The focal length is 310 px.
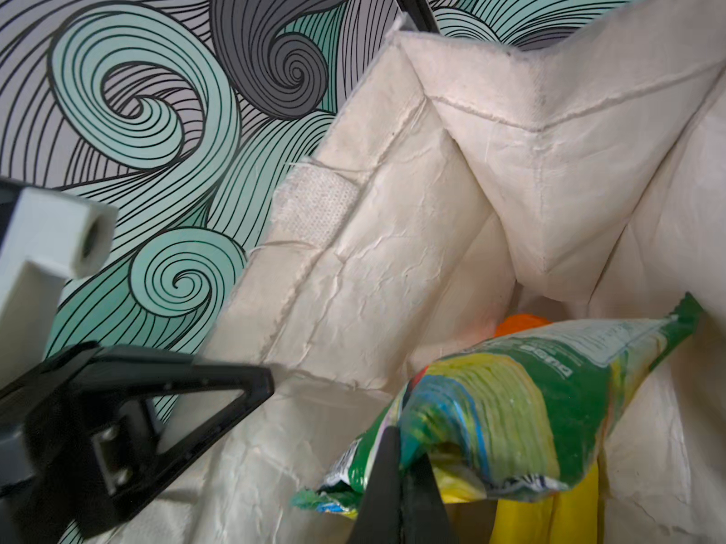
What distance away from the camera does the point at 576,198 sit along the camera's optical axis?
14.0 cm

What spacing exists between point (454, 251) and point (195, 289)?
1.369 ft

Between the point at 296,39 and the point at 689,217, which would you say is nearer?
the point at 689,217

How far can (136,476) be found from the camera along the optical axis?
0.159m

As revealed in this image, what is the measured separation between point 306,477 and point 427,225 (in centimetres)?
15.9

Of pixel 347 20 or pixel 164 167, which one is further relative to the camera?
pixel 347 20

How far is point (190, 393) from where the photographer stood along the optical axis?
172mm

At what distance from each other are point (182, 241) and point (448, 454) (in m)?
0.473

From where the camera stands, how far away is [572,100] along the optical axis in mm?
101

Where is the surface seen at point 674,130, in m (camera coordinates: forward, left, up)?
(0.104, -0.120, 0.051)

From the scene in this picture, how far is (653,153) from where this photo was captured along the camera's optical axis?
0.112 meters

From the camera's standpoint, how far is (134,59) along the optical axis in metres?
0.369

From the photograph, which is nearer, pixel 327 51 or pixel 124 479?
pixel 124 479

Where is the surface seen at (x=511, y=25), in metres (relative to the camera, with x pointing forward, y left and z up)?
(0.422, -0.219, 0.341)

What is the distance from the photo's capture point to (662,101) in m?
0.097

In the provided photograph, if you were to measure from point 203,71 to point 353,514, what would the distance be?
47.2cm

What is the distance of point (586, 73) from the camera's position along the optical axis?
0.095 meters
